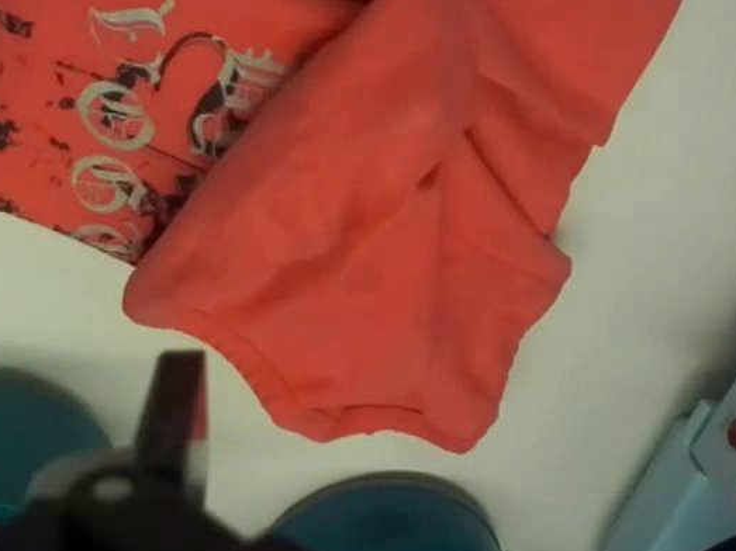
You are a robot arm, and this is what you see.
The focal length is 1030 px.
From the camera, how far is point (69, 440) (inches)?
16.0 in

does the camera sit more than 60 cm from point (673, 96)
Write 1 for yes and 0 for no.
0

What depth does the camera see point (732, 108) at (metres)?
0.423 m

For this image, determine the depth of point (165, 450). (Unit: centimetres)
12.5 cm

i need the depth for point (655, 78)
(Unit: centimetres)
40.9 cm

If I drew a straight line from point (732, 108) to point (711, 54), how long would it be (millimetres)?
27 mm

